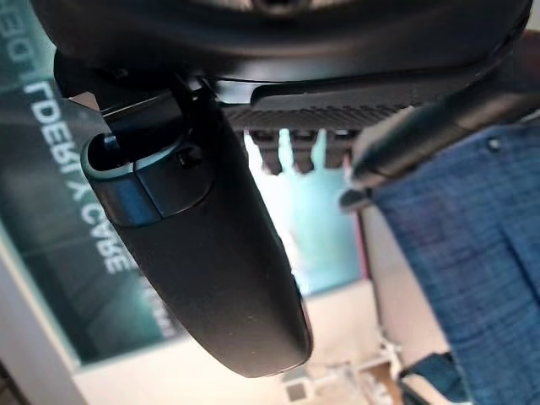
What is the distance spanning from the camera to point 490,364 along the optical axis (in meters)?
0.211

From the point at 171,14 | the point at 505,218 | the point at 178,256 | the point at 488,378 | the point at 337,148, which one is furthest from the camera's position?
the point at 505,218

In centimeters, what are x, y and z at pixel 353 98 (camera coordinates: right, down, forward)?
(2.2, -2.9, 6.5)

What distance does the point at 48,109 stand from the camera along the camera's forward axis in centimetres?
113.3

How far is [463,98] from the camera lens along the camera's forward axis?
4.41 inches

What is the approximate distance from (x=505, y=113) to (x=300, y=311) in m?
0.116

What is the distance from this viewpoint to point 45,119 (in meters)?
1.144

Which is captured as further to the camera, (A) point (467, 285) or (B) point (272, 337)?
(A) point (467, 285)

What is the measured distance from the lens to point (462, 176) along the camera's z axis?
0.264m

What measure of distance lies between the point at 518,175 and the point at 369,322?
1.639 metres

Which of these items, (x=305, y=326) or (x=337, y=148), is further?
(x=337, y=148)

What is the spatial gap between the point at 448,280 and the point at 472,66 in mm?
237

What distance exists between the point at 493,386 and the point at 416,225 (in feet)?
0.473

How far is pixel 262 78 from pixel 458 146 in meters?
0.303

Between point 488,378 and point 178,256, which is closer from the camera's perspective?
point 178,256

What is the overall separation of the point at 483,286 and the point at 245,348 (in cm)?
25.8

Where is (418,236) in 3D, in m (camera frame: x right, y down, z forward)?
(0.147, 0.026, 0.247)

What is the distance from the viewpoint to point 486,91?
0.338 ft

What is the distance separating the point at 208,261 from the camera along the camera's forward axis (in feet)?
0.210

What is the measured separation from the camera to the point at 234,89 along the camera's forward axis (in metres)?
0.063

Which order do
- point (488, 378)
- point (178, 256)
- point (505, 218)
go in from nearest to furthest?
1. point (178, 256)
2. point (488, 378)
3. point (505, 218)

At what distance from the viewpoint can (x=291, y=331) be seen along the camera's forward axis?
0.253 ft

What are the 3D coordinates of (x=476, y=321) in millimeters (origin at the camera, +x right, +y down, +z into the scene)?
(184, 99, 222)
